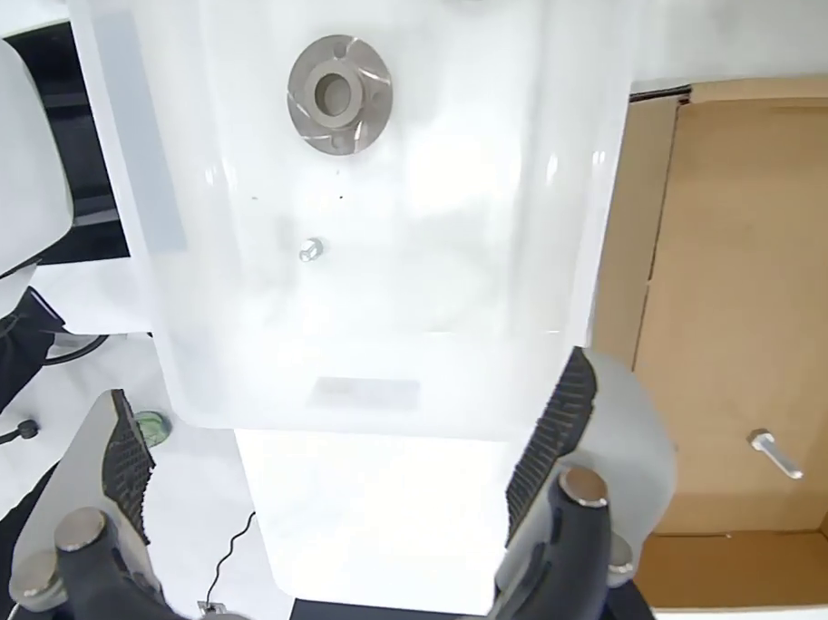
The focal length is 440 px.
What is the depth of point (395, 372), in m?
0.31
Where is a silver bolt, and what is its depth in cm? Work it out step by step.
Location: (776, 454)
Endpoints: (752, 431), (800, 479)
Span in pixels = √((800 − 752)² + (479 − 431)²) = 68 px
Physical span ≈ 3.9 cm
Depth = focal length × physical span / span in pixels = 440 × 3.9 / 68 = 25.2 cm
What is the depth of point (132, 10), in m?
0.22
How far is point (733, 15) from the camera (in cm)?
18.4
